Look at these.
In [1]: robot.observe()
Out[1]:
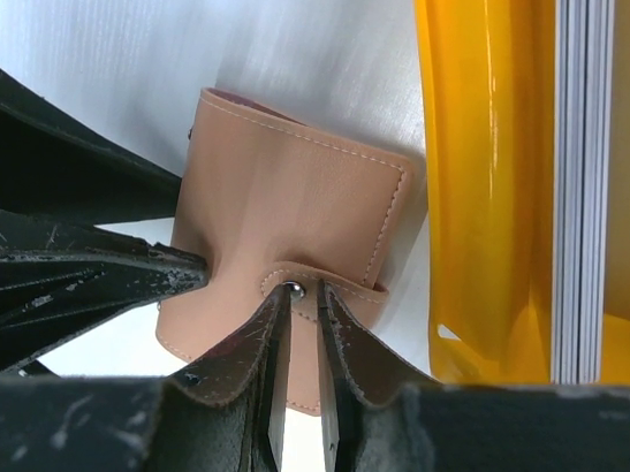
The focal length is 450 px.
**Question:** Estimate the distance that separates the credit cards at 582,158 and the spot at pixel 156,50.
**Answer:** 15.6 centimetres

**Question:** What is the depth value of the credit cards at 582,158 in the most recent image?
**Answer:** 7.7 centimetres

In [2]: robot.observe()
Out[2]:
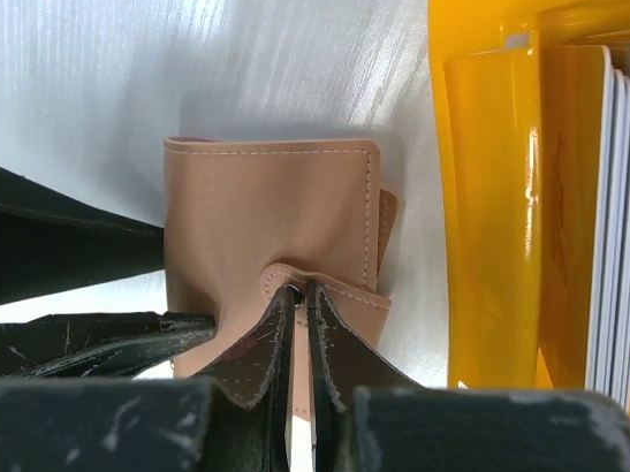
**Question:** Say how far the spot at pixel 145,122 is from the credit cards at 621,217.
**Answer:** 14.9 centimetres

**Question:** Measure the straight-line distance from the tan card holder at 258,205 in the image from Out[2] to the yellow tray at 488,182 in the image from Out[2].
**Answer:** 7.5 centimetres

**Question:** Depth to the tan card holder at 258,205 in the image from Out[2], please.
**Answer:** 14.8 centimetres

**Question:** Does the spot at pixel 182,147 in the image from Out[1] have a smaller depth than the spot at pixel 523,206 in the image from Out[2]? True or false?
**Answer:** false

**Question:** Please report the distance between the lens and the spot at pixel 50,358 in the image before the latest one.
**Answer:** 25.8 centimetres

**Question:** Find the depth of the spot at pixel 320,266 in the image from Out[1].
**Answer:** 15.3 centimetres

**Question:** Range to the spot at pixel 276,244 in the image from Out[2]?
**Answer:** 15.1 centimetres

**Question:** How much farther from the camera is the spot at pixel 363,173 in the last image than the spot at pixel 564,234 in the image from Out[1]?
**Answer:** 6.0 centimetres

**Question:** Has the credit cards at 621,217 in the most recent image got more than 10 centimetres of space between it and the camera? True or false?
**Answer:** false

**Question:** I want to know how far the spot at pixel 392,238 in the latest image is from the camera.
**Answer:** 15.2 centimetres

